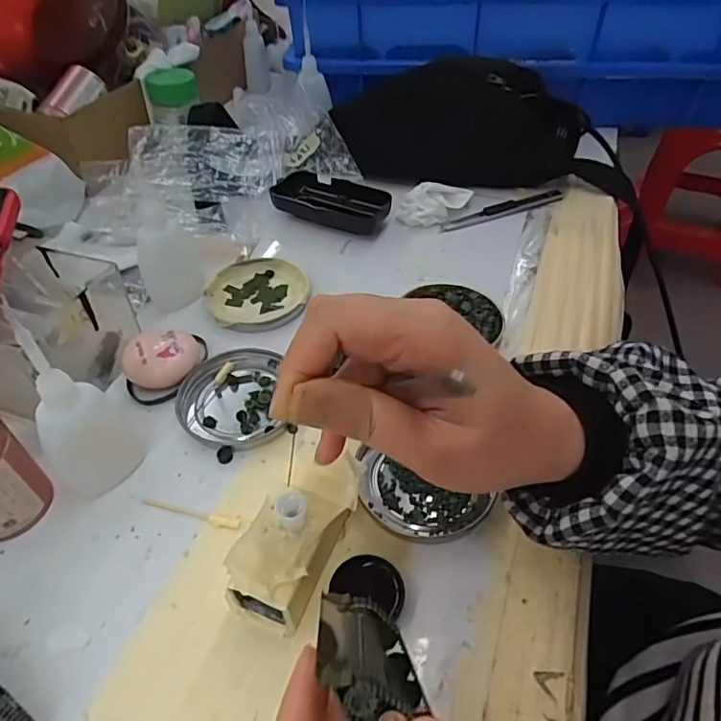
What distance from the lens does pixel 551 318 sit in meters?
0.41

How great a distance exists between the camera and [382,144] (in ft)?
1.81

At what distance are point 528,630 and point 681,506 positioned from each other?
91mm

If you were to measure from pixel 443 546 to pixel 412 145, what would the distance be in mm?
412

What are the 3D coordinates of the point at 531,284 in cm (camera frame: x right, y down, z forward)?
(13.7, -6.1, 43.4)

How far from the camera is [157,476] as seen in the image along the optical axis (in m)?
0.32

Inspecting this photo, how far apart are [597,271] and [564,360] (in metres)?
0.23

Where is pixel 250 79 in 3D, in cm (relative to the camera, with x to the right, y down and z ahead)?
(-14.9, -38.1, 73.3)

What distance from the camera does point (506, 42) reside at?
60.0 centimetres

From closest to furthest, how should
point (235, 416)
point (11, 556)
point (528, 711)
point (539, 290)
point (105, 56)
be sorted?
point (528, 711) → point (11, 556) → point (235, 416) → point (539, 290) → point (105, 56)

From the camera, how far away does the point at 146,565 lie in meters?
0.28

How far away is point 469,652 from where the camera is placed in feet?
0.82

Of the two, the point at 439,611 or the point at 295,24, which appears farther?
the point at 295,24

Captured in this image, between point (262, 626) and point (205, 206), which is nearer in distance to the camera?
point (262, 626)

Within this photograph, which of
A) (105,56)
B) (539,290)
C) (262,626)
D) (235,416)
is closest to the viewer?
(262,626)

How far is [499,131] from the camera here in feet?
1.74

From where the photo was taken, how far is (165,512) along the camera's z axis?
301 mm

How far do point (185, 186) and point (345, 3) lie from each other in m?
0.26

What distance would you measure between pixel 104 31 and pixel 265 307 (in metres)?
0.35

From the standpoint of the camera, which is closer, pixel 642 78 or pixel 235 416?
pixel 235 416

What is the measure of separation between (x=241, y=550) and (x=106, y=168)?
446mm

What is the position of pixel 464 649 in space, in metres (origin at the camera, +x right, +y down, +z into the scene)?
(0.048, 0.133, 0.250)

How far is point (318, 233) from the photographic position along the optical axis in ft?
1.61
